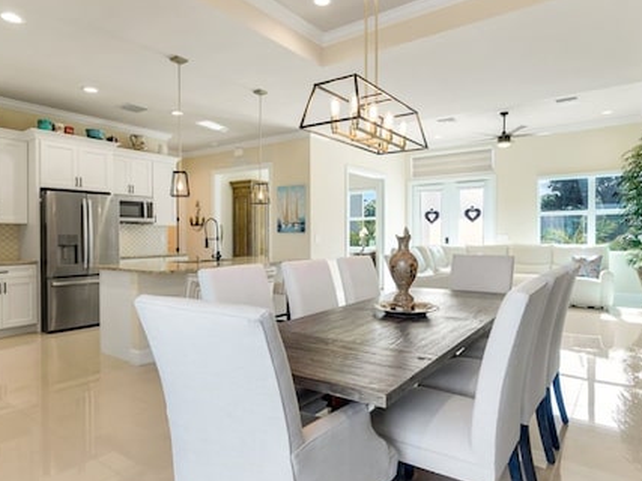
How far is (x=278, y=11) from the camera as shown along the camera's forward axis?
3399 mm

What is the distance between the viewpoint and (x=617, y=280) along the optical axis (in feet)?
22.3

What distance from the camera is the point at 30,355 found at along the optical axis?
13.4 ft

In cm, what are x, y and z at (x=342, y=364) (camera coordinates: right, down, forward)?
(7, 44, 152)

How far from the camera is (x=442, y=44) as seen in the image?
3.48m

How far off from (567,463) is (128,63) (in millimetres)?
4458

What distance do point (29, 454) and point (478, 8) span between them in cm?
403

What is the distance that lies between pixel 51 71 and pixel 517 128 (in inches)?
237

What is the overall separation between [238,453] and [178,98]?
457cm

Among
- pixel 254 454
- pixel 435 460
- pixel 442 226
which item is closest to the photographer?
pixel 254 454

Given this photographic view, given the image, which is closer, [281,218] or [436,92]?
[436,92]

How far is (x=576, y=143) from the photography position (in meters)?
7.16

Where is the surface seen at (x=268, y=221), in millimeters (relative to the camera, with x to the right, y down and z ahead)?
(-854, -301, 6839)

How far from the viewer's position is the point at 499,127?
6960mm

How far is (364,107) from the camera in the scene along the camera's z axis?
8.23 ft

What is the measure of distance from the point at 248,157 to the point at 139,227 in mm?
2056

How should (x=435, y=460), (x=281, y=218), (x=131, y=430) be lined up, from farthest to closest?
1. (x=281, y=218)
2. (x=131, y=430)
3. (x=435, y=460)

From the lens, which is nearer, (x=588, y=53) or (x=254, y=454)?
(x=254, y=454)

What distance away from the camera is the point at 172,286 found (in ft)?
12.9

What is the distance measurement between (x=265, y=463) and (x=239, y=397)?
20cm

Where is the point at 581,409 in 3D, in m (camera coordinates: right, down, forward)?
(1.74, 1.13, 2.86)

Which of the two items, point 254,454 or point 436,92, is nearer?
point 254,454

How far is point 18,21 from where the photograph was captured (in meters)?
3.11
